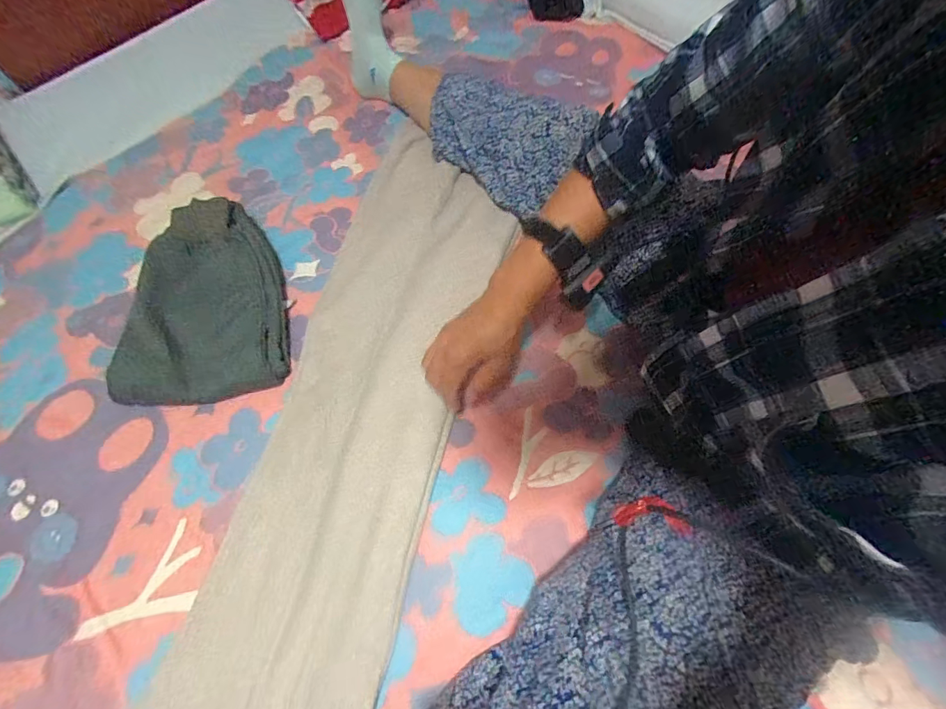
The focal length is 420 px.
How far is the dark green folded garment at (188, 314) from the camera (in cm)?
58.8
